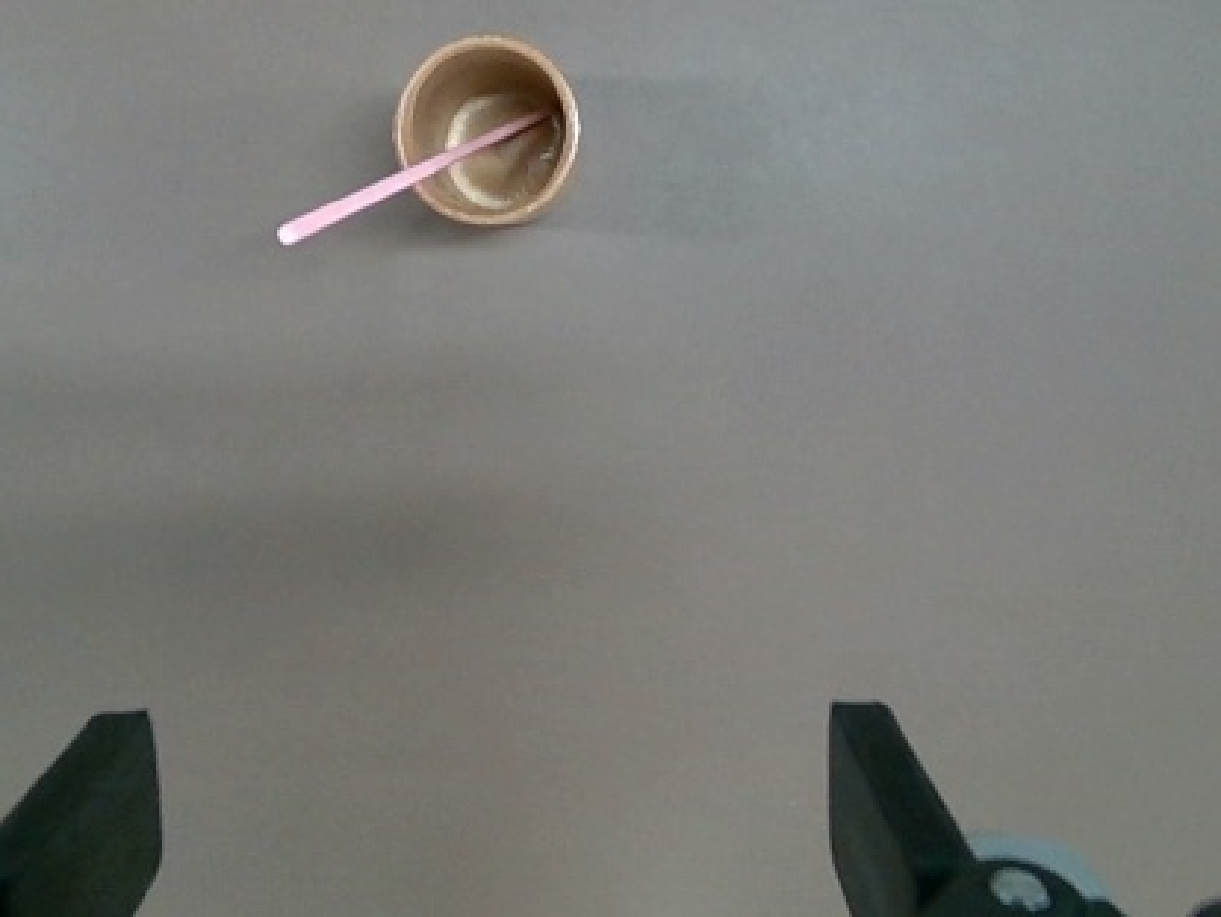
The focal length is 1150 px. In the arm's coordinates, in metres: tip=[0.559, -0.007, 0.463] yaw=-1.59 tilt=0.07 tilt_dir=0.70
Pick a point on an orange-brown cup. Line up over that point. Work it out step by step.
Orange-brown cup: pixel (476, 84)
Spot straight below the gripper: (579, 364)
Error right in the picture ≈ -0.048 m
Error up in the picture ≈ 0.144 m
Picture right, in the arm's axes = (cos(yaw), sin(yaw)) = (cos(-1.59), sin(-1.59)) = (-0.019, -1.000)
Picture up, in the arm's axes = (-sin(yaw), cos(yaw)) = (1.000, -0.019)
Move = error right × picture right + error up × picture up = -0.048 × (-0.019, -1.000) + 0.144 × (1.000, -0.019) = (0.145, 0.045) m
Goal = tip + move = (0.559, -0.007) + (0.145, 0.045) = (0.704, 0.038) m
Length of the move = √(0.145² + 0.045²) = 0.152 m
Already lined up (within 0.02 m)? 0.152 ≥ 0.02, so no
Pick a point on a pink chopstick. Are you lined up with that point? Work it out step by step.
Pink chopstick: pixel (390, 187)
Spot straight below the gripper: (579, 364)
Error right in the picture ≈ -0.074 m
Error up in the picture ≈ 0.091 m
Picture right, in the arm's axes = (cos(yaw), sin(yaw)) = (cos(-1.59), sin(-1.59)) = (-0.019, -1.000)
Picture up, in the arm's axes = (-sin(yaw), cos(yaw)) = (1.000, -0.019)
Move = error right × picture right + error up × picture up = -0.074 × (-0.019, -1.000) + 0.091 × (1.000, -0.019) = (0.092, 0.072) m
Goal = tip + move = (0.559, -0.007) + (0.092, 0.072) = (0.651, 0.065) m
Length of the move = √(0.092² + 0.072²) = 0.117 m
Lined up (within 0.02 m)? 0.117 ≥ 0.02, so no
